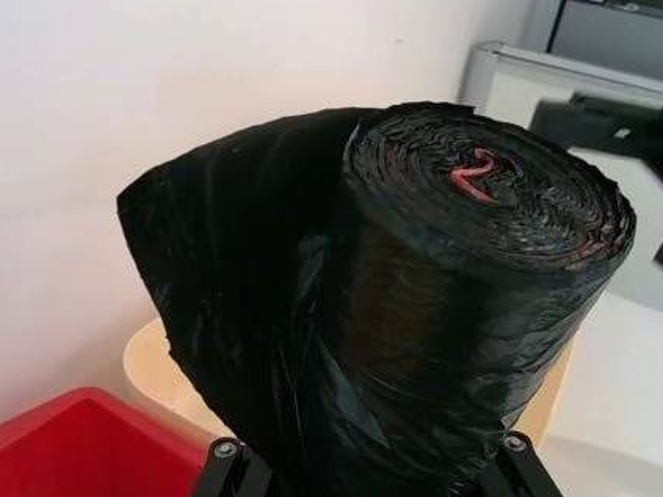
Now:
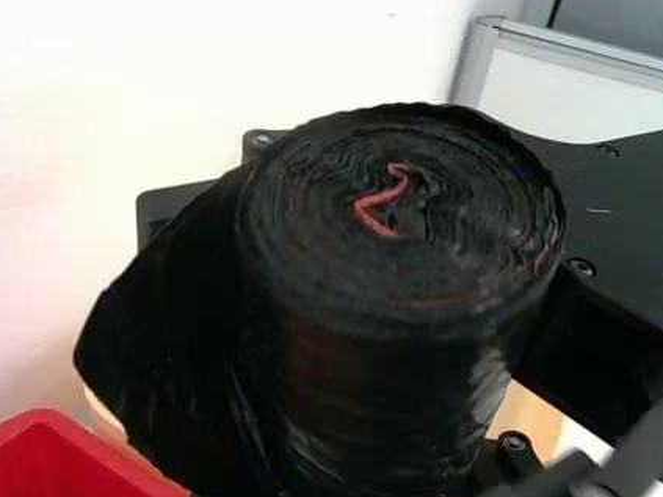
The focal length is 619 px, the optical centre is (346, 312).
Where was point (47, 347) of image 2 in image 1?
[90, 339]
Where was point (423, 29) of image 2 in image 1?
[427, 54]
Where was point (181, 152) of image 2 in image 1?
hidden
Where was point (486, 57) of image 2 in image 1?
[487, 80]
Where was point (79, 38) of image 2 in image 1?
[124, 65]
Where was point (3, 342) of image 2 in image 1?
[53, 331]
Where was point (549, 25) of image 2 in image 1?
[548, 51]
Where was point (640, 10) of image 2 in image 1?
[634, 34]
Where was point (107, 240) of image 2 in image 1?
hidden
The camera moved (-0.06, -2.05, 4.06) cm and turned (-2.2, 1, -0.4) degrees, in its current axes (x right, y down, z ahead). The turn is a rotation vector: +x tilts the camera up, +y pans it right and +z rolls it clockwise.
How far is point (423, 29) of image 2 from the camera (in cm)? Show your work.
Same point in image 1: (427, 54)
Lens distortion: small
Corrected for the turn = (427, 54) rotated by (2.2, -1, 0.4) degrees = (419, 27)
Shift in x = 419 - 423 = -4 px, too small to triangulate
Estimated depth ≈ 68.8 cm
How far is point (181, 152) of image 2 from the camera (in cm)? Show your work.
Same point in image 1: hidden, so can't triangulate
Estimated depth ≈ 40.1 cm
